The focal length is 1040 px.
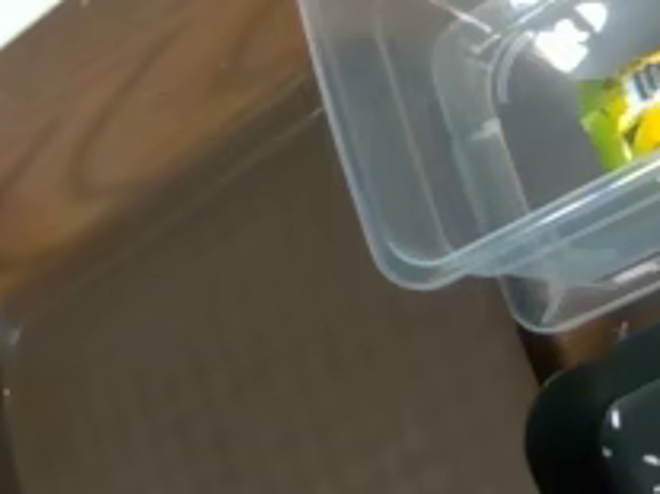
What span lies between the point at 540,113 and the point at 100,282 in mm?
248

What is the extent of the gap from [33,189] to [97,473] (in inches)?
6.20

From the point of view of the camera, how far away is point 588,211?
285mm

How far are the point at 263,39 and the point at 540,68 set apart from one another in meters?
0.154

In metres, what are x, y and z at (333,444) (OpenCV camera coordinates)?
(0.003, 0.082, 0.438)

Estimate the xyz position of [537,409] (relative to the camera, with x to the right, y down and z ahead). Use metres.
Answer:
(0.071, 0.055, 0.346)

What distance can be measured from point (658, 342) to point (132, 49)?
1.068 feet

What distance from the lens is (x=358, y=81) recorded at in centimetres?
34.7

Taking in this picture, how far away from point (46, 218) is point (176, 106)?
0.324ft

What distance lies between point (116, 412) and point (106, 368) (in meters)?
0.023

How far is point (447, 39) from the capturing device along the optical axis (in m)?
0.395

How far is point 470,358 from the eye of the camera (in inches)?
15.85

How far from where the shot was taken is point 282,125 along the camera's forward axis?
0.483 m

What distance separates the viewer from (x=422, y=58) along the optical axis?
386 millimetres

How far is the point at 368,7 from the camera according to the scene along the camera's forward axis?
36.1cm

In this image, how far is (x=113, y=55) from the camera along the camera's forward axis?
1.856 feet

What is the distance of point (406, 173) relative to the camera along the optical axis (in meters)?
0.337

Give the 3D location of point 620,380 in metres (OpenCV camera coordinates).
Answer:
(0.103, 0.048, 0.357)
